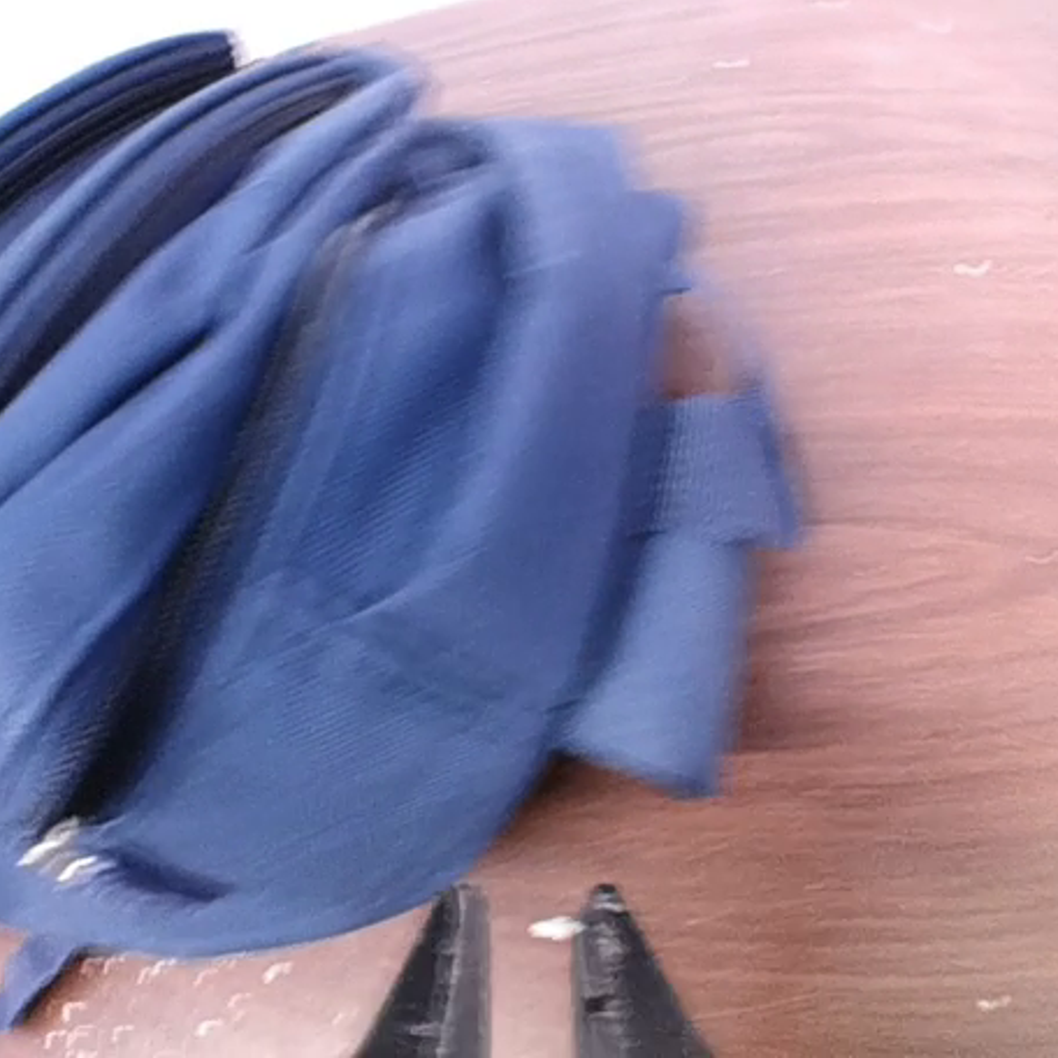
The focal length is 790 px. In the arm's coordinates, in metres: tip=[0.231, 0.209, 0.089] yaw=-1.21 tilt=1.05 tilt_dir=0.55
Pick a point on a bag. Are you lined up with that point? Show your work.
Bag: pixel (240, 495)
Spot straight below the gripper: (645, 936)
Gap right in the picture ≈ -0.029 m
Gap up in the picture ≈ 0.051 m
Picture right, in the arm's axes = (cos(yaw), sin(yaw)) = (cos(-1.21), sin(-1.21)) = (0.353, -0.936)
Picture up, in the arm's axes = (-sin(yaw), cos(yaw)) = (0.936, 0.353)
Move = gap right × picture right + gap up × picture up = -0.029 × (0.353, -0.936) + 0.051 × (0.936, 0.353) = (0.037, 0.045) m
New position = tip + move = (0.231, 0.209) + (0.037, 0.045) = (0.268, 0.254) m
Length of the move = √(0.037² + 0.045²) = 0.058 m
Lined up (within 0.02 m)? 0.058 ≥ 0.02, so no
